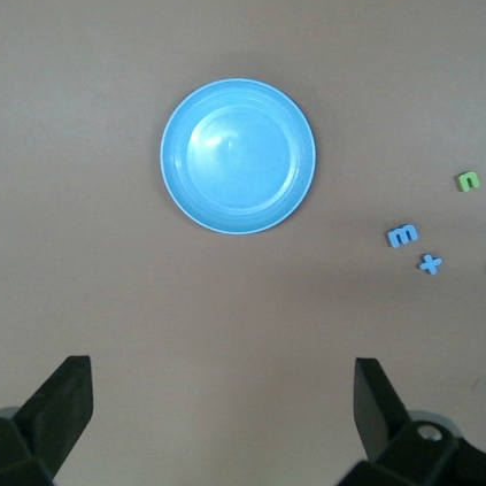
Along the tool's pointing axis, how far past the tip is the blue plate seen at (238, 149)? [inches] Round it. 17
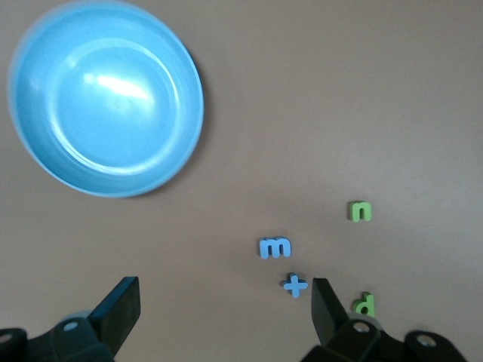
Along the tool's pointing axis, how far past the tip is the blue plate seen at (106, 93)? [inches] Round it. 7
